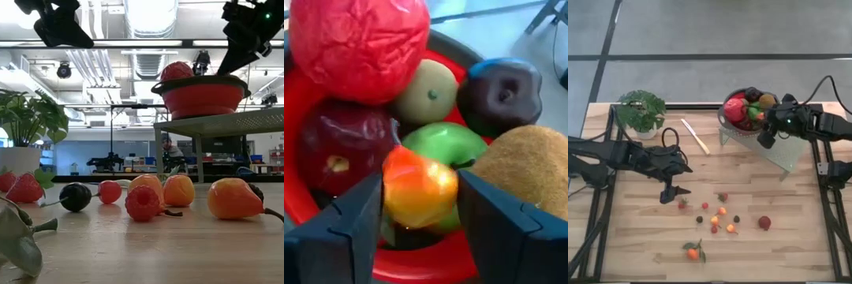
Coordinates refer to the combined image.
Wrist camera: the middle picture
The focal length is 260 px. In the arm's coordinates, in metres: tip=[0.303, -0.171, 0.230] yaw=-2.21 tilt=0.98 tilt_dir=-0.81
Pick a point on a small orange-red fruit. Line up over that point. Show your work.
Small orange-red fruit: at (418, 188)
Going straight down, the gripper lands at: (425, 184)
Error right in the image ≈ -0.006 m
Error up in the image ≈ -0.007 m
Image right, in the arm's axes = (cos(yaw), sin(yaw)) = (cos(-2.21), sin(-2.21)) = (-0.597, -0.803)
Image up, in the arm's axes = (-sin(yaw), cos(yaw)) = (0.803, -0.597)
Move = error right × image right + error up × image up = -0.006 × (-0.597, -0.803) + (-0.007) × (0.803, -0.597) = (-0.002, 0.009) m
New position = tip + move = (0.303, -0.171) + (-0.002, 0.009) = (0.301, -0.162) m
Distance to move = √((-0.002)² + 0.009²) = 0.009 m
Already lined up (within 0.02 m)? 0.009 < 0.02, so yes
